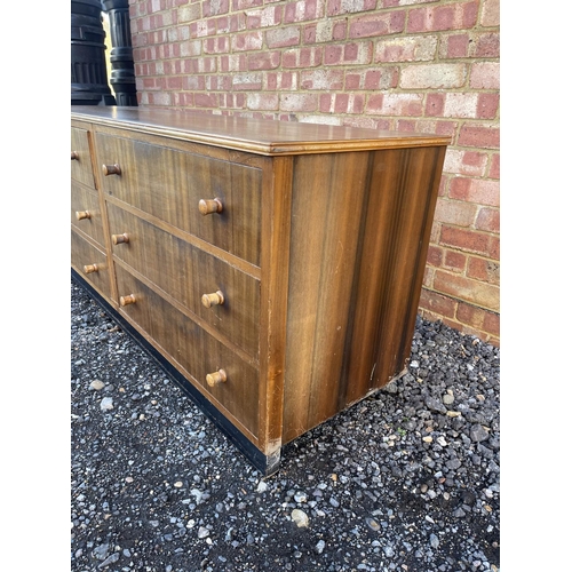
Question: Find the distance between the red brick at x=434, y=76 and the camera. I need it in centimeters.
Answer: 184.2 cm

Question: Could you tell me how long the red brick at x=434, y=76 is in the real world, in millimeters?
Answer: 198 mm

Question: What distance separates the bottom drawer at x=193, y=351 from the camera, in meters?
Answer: 1.592 m

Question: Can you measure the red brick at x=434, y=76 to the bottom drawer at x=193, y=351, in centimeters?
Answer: 109.2 cm

